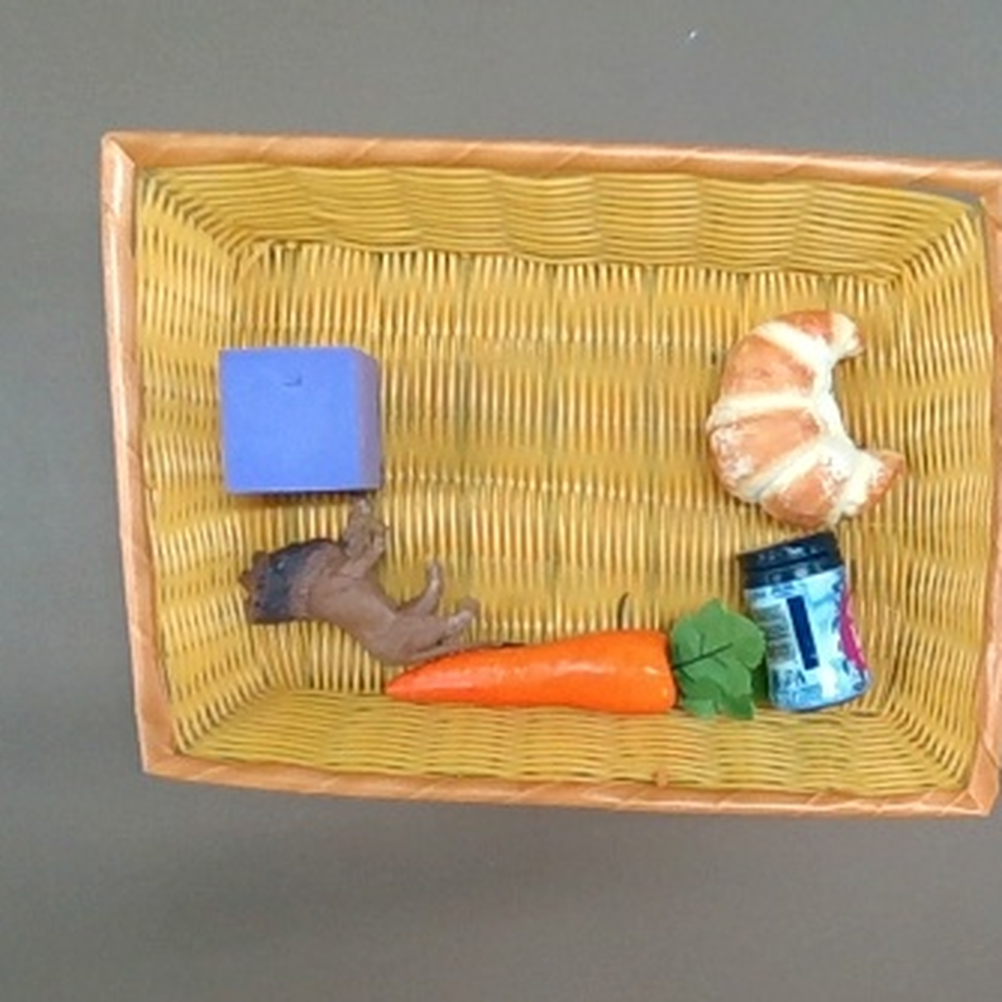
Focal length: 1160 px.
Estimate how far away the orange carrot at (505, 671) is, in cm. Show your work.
Physical size ≈ 13.0 cm
Opposite edges: (405, 671), (671, 671)
Size in pixels = 671 − 405 = 266 px
Depth = focal length × physical size ÷ size in pixels = 1160 × 13.0 ÷ 266 = 56.7 cm
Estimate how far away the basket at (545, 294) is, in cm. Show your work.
Physical size ≈ 28.4 cm
Opposite edges: (547, 804), (565, 146)
Size in pixels = √((565 − 547)² + (804 − 146)²) = 658 px
Depth = focal length × physical size ÷ size in pixels = 1160 × 28.4 ÷ 658 = 50.1 cm
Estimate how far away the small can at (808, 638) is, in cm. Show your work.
Physical size ≈ 7.7 cm
Opposite edges: (784, 542), (825, 704)
Size in pixels = √((825 − 784)² + (704 − 542)²) = 167 px
Depth = focal length × physical size ÷ size in pixels = 1160 × 7.7 ÷ 167 = 53.5 cm
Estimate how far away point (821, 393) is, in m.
0.525
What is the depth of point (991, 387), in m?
0.508
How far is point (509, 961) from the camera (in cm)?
59.6
